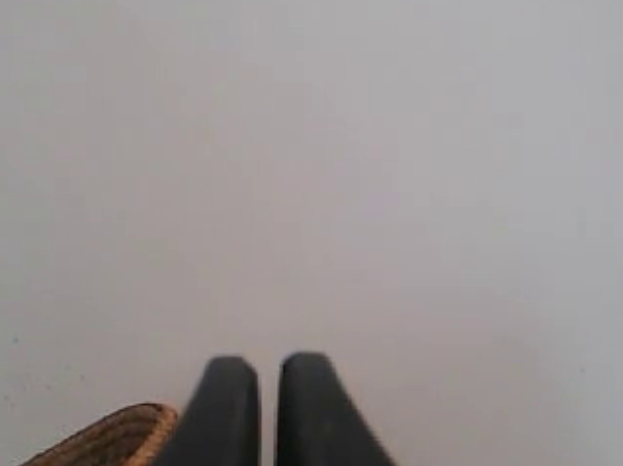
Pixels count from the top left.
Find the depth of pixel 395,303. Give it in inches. approx. 20.4 in
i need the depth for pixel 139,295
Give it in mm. approx. 481 mm
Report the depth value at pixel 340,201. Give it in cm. approx. 49.3 cm
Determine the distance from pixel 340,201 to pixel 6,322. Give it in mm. approx. 174 mm
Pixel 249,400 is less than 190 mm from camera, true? yes
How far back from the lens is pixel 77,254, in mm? approx. 465 mm
